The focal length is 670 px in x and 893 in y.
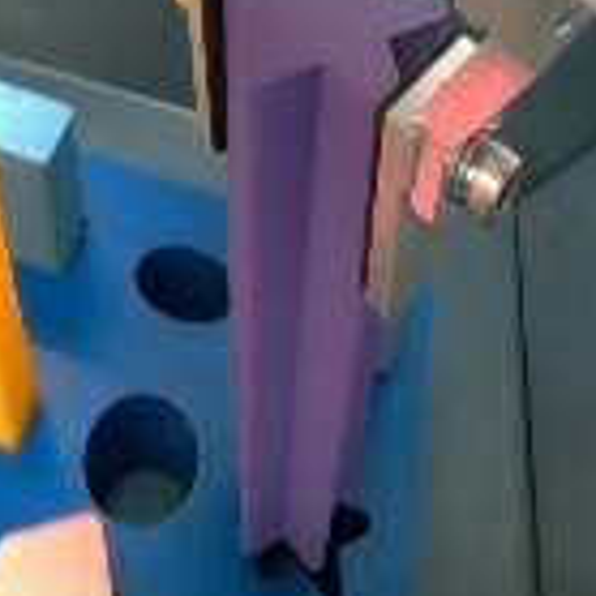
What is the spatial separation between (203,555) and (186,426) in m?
0.04

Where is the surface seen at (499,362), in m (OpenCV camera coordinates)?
(0.109, 0.026, 0.365)

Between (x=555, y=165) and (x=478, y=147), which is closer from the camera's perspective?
(x=478, y=147)

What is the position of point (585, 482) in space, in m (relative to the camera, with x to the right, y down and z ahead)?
(0.132, 0.064, 0.308)

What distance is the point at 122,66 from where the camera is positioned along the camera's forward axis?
0.42 metres

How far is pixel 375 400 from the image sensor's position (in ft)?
0.92

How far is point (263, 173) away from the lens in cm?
13.1

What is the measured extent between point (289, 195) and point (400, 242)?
2.7 cm

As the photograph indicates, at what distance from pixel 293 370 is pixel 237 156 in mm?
58

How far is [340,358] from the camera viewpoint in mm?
160

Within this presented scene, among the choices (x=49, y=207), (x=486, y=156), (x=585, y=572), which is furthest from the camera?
(x=585, y=572)

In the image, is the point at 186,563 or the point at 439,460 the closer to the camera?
the point at 186,563

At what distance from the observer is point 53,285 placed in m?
0.28

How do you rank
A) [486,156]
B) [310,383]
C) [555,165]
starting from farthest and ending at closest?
[555,165]
[310,383]
[486,156]

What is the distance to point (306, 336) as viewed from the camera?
167mm

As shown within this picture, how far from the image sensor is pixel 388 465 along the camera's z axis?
0.879ft

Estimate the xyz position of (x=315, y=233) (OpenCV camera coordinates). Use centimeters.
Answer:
(0.4, -1.0, 14.5)

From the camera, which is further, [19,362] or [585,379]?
[585,379]

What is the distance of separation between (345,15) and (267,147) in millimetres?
24

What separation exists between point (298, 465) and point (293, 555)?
5.4 centimetres

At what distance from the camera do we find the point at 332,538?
0.820 ft

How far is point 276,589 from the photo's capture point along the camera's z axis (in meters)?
0.24

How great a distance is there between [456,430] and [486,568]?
54mm
